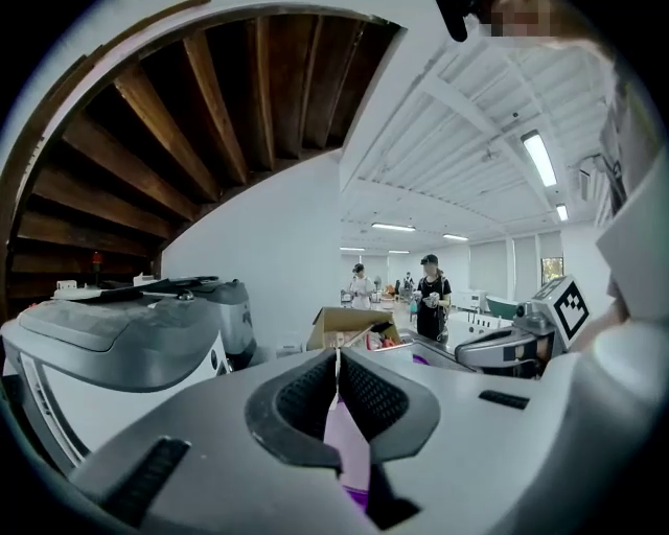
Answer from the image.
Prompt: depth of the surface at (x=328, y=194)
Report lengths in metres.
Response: 1.45

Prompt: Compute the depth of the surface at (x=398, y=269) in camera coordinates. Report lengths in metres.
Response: 5.51

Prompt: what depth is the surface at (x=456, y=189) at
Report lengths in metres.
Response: 2.15

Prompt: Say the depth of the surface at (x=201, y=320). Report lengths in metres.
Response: 0.32

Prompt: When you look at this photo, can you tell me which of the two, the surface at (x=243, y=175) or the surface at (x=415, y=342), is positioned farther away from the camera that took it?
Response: surface at (x=243, y=175)

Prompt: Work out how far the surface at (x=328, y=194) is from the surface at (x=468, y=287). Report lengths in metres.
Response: 5.34

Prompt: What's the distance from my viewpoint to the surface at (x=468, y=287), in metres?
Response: 4.16

